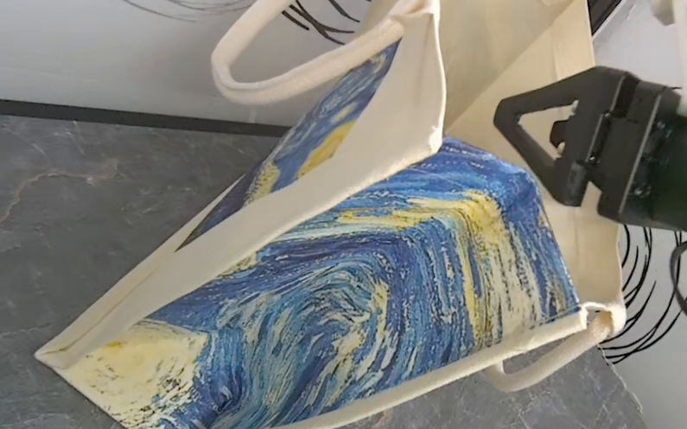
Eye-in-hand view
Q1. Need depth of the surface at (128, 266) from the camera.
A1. I'd say 18.4 inches.

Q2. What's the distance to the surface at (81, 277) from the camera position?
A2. The camera is 17.5 inches from the surface at (81, 277).

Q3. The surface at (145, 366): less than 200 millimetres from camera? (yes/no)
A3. no

